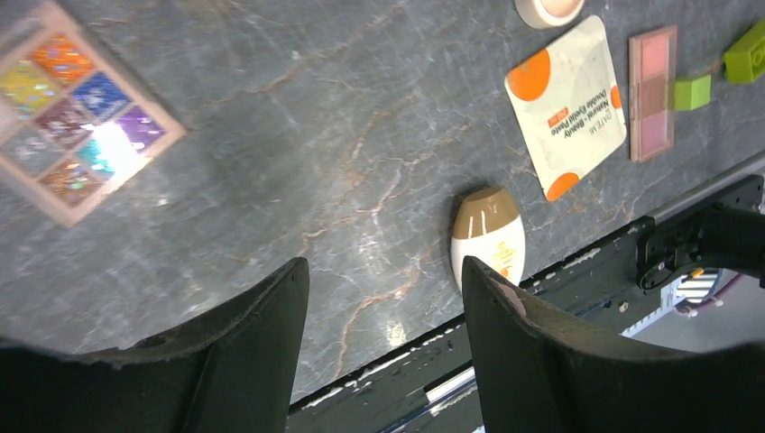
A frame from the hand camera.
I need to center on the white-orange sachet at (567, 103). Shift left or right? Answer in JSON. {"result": "right"}
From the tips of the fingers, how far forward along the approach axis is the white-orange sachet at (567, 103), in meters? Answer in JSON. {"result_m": 0.176}
